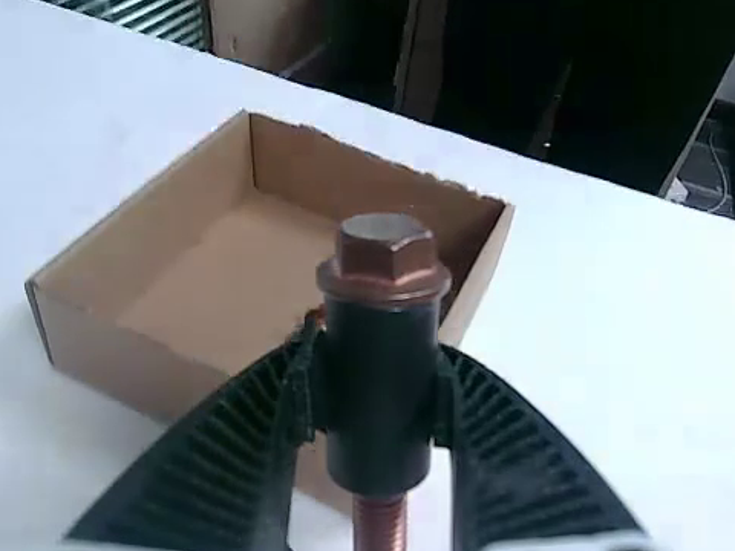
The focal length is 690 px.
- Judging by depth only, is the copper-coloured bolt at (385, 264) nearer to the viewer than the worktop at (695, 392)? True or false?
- true
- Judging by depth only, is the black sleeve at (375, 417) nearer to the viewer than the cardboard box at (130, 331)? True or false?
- true
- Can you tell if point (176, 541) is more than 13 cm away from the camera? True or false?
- false
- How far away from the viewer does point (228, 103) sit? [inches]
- The estimated depth of point (228, 103) from the camera is 18.1 in.
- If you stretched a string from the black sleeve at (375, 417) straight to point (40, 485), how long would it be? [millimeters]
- The straight-line distance between the black sleeve at (375, 417) and point (40, 485) is 198 mm.
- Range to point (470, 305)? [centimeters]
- The camera sees point (470, 305) at a depth of 31.6 cm.
